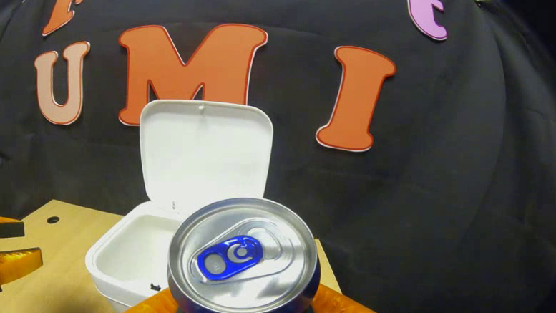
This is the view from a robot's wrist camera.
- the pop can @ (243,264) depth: 8.1 cm.
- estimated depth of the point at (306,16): 44.6 cm.
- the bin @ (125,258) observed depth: 24.5 cm.
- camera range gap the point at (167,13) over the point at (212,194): 7.8 cm.
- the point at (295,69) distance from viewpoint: 49.9 cm.
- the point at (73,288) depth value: 29.6 cm.
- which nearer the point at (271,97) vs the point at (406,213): The point at (271,97).
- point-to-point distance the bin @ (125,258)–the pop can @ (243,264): 28.6 cm.
